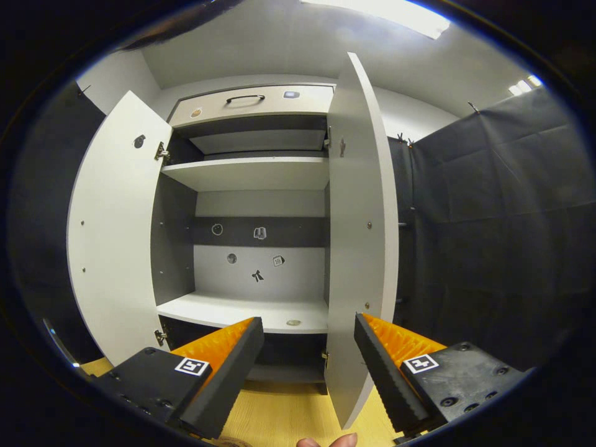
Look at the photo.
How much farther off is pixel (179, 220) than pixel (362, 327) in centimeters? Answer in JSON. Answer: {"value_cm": 47.3}
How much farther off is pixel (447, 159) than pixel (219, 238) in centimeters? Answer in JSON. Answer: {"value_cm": 13.3}
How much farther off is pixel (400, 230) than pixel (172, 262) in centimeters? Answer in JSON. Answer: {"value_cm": 50.9}
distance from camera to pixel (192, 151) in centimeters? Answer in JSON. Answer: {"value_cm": 60.6}
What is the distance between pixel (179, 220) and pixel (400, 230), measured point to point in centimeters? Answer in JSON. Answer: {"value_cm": 109.2}
